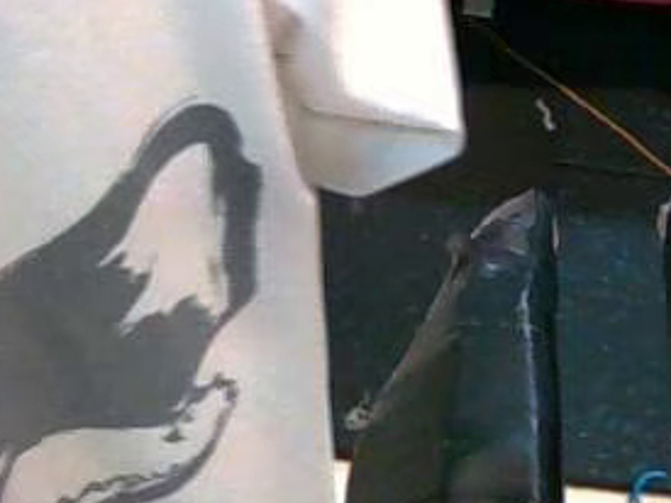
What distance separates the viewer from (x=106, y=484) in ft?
1.272

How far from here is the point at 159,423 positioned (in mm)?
383

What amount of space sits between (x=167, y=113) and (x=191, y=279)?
0.065 meters

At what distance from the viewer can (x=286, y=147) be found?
347 millimetres

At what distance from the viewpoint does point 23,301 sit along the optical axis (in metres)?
0.326

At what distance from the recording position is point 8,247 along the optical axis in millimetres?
314

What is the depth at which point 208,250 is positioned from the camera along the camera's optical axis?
35.1 centimetres

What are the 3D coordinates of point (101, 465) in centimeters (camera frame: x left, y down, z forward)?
(8.1, 7.4, 38.2)

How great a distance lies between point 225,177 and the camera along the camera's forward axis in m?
0.339

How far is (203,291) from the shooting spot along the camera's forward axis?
36.0 cm

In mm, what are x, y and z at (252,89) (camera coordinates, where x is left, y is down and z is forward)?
(26, -53, 323)

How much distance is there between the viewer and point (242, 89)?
12.67 inches

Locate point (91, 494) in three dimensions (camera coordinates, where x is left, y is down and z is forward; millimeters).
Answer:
(85, 85, 388)
